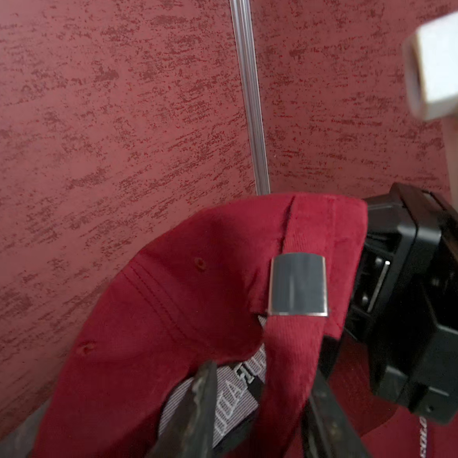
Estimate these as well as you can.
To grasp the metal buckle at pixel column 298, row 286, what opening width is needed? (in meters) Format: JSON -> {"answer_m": 0.017}
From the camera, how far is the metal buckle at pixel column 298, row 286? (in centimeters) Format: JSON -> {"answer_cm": 8.1}
